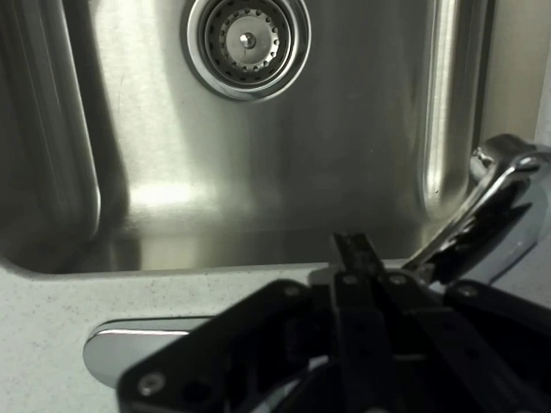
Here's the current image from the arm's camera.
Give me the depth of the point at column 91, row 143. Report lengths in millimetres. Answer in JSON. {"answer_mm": 408}
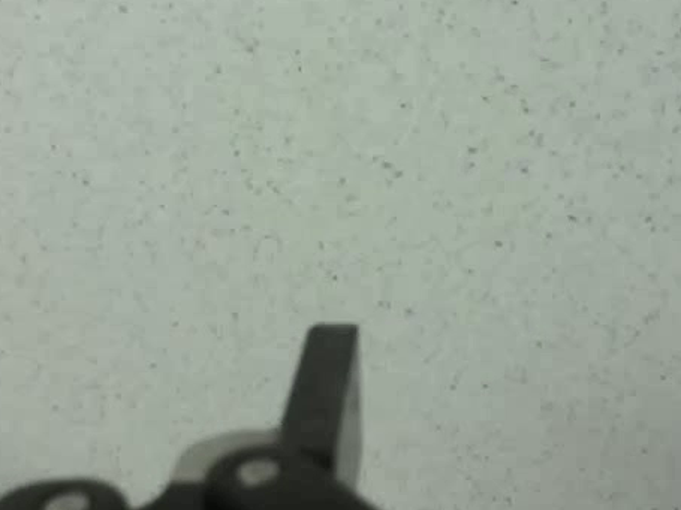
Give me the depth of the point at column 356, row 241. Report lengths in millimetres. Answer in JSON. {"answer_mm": 343}
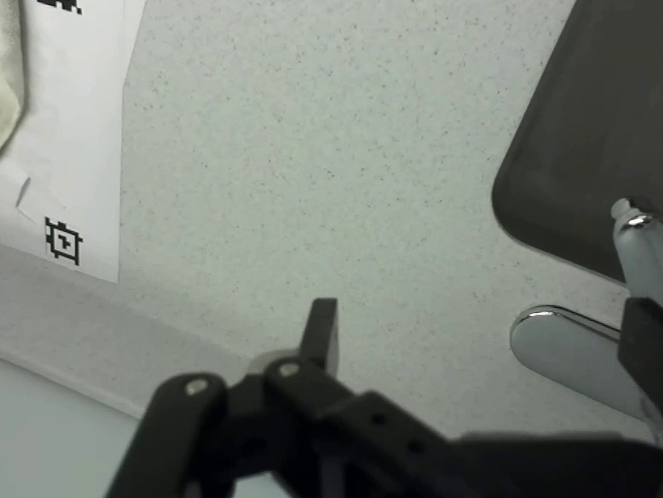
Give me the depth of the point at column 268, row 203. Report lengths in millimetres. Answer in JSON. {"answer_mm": 440}
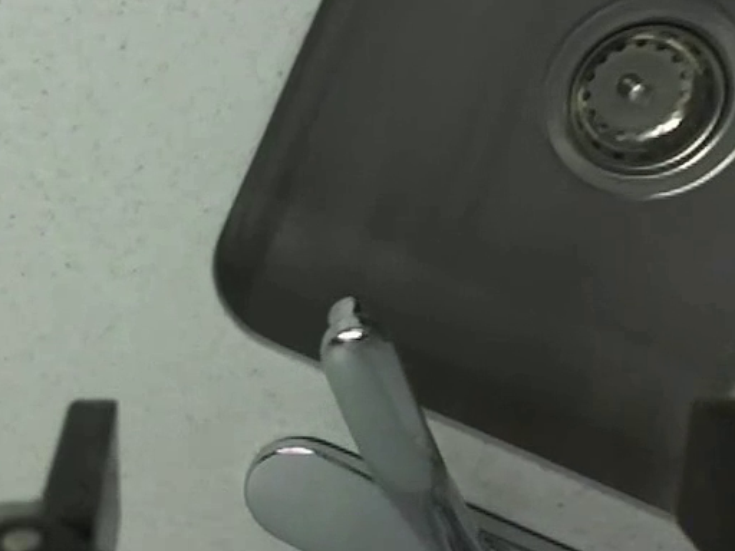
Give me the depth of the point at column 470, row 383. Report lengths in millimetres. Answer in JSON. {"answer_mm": 672}
